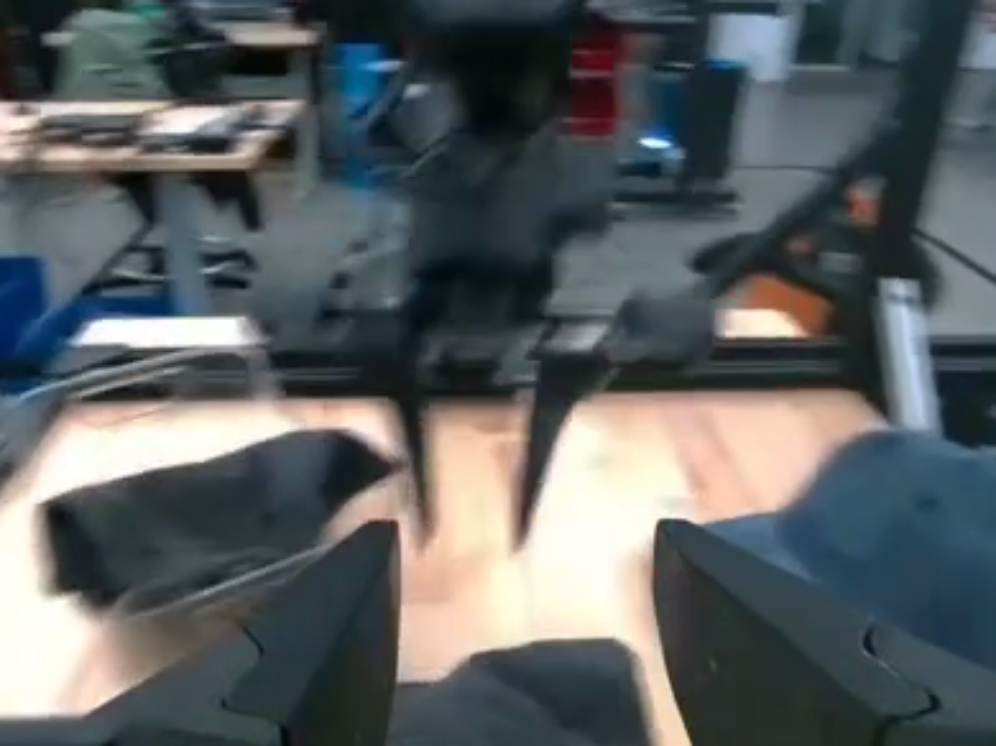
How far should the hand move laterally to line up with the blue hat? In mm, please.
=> Right: 235 mm.
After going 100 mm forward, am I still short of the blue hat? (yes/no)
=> Yes.
